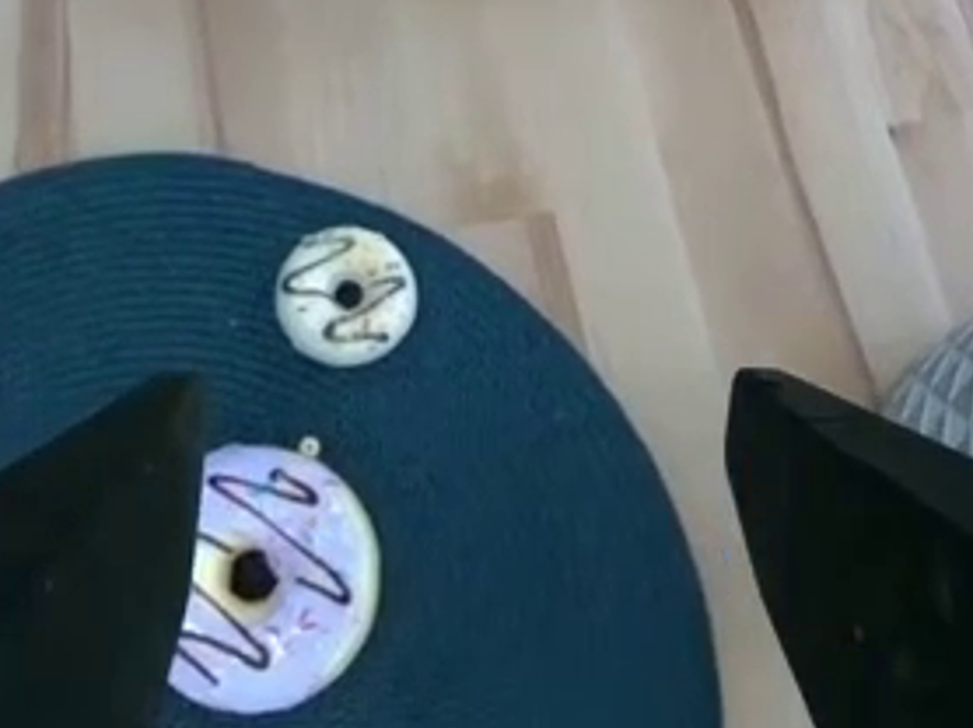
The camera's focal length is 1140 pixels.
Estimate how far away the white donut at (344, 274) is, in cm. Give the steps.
Physical size ≈ 4.9 cm
Edges: (278, 297), (418, 297)
Size in the image = 418 - 278 = 140 px
Depth = focal length * physical size / size in the image = 1140 * 4.9 / 140 = 39.9 cm
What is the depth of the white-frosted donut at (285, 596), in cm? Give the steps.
Physical size ≈ 7.9 cm
Edges: (262, 713), (303, 458)
Size in the image = sqrt((303 - 262)^2 + (713 - 458)^2) = 258 px
Depth = focal length * physical size / size in the image = 1140 * 7.9 / 258 = 34.9 cm
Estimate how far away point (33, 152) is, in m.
0.442
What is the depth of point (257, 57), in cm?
45.2
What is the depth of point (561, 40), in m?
0.449
